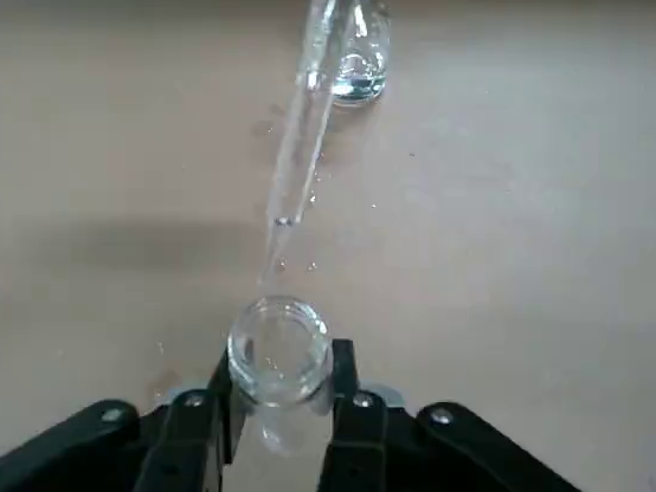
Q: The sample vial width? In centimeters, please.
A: About 2.8 centimetres.
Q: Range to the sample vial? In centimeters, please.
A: Roughly 13.2 centimetres.
